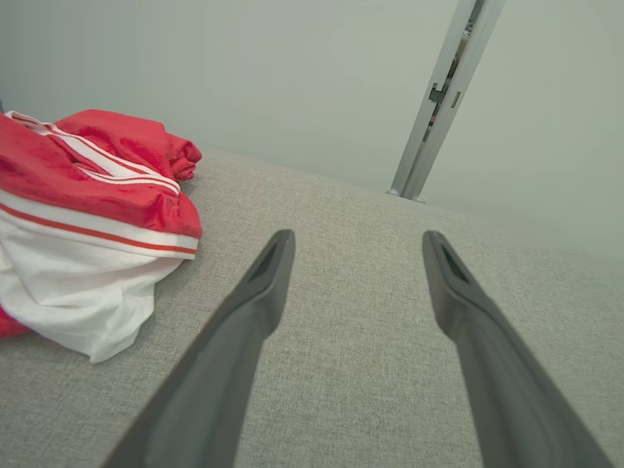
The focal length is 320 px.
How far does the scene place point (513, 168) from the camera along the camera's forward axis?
2.306 feet

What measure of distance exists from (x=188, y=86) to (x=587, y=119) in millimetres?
876

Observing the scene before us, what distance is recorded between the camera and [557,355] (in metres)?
0.254

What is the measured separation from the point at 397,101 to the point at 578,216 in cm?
56.8

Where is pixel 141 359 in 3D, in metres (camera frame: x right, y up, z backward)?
(-0.103, -0.076, -0.204)

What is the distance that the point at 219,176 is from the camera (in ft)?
1.309

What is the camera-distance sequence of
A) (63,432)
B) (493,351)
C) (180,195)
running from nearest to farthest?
(493,351) < (63,432) < (180,195)

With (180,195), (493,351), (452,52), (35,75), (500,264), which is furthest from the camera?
(35,75)

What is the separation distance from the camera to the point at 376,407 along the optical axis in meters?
0.201

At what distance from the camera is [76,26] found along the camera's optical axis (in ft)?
2.185

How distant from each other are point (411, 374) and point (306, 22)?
2.116 feet

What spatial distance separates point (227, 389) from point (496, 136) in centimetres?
78.3

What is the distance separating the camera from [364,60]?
0.626 m

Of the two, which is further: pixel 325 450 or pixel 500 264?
pixel 500 264

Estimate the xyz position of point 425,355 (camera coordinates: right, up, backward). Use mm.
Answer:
(86, -92, -234)

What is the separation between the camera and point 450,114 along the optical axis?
658 millimetres

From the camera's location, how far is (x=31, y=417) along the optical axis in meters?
0.173

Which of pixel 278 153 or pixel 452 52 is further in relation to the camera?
pixel 278 153

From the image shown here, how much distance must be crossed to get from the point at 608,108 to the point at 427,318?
72.5cm

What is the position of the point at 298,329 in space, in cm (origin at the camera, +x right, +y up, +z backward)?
(-1.0, -7.0, -23.6)

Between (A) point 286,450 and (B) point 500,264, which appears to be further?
(B) point 500,264

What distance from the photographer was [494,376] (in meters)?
0.061

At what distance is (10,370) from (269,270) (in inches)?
7.81
